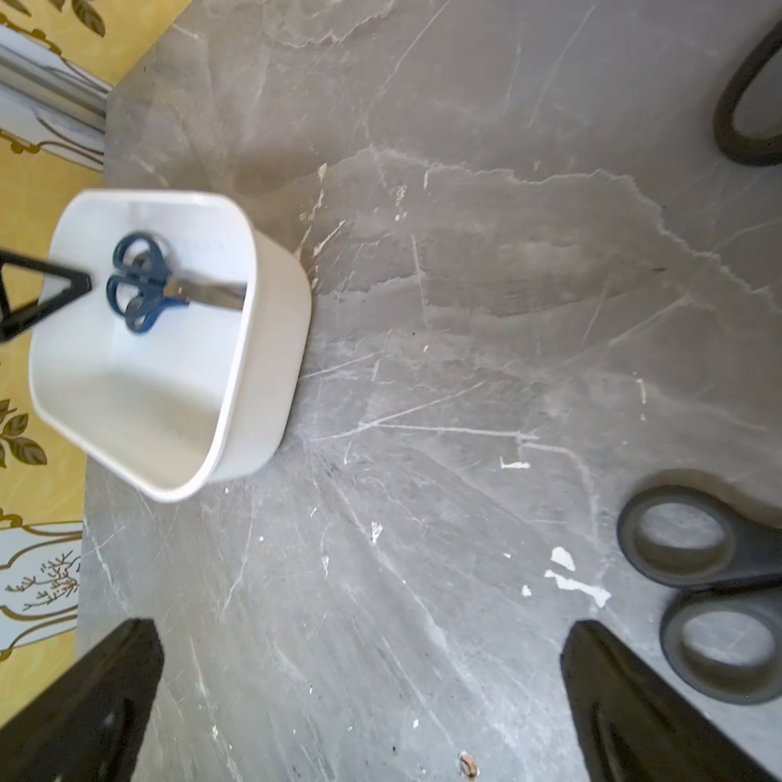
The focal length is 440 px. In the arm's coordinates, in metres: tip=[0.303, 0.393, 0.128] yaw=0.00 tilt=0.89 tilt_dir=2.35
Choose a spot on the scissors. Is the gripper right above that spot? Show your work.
Scissors: at (779, 577)
Where the gripper would land: (538, 550)
Offset right in the image ~ 0.074 m
Offset up in the image ~ 0.003 m
Image right, in the arm's axes = (cos(yaw), sin(yaw)) = (cos(0.00), sin(0.00)) = (1.000, 0.000)
Image up, in the arm's axes = (-sin(yaw), cos(yaw)) = (0.000, 1.000)
Move = offset right * image right + offset up * image up = 0.074 * (1.000, 0.000) + 0.003 * (0.000, 1.000) = (0.074, 0.003) m
Target = tip + move = (0.303, 0.393) + (0.074, 0.003) = (0.377, 0.396) m
Distance to move = sqrt(0.074**2 + 0.003**2) = 0.074 m
Lined up (within 0.02 m)? 0.074 >= 0.02, so no
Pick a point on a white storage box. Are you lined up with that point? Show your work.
White storage box: at (171, 400)
Where the gripper would land: (538, 550)
Offset right in the image ~ -0.268 m
Offset up in the image ~ 0.075 m
Image right, in the arm's axes = (cos(yaw), sin(yaw)) = (cos(0.00), sin(0.00)) = (1.000, 0.000)
Image up, in the arm's axes = (-sin(yaw), cos(yaw)) = (0.000, 1.000)
Move = offset right * image right + offset up * image up = -0.268 * (1.000, 0.000) + 0.075 * (0.000, 1.000) = (-0.268, 0.075) m
Target = tip + move = (0.303, 0.393) + (-0.268, 0.075) = (0.035, 0.468) m
Distance to move = sqrt((-0.268)**2 + 0.075**2) = 0.278 m
Lined up (within 0.02 m)? 0.278 >= 0.02, so no
